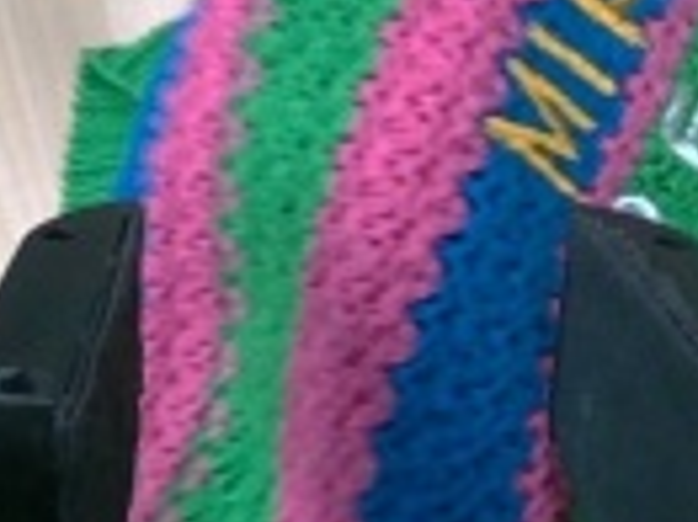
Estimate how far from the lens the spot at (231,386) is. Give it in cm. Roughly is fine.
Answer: 13
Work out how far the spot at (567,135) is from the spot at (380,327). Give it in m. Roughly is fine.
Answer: 0.03
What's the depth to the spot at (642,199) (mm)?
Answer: 127
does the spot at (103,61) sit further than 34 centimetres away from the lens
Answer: No.
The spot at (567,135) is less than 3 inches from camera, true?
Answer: No.
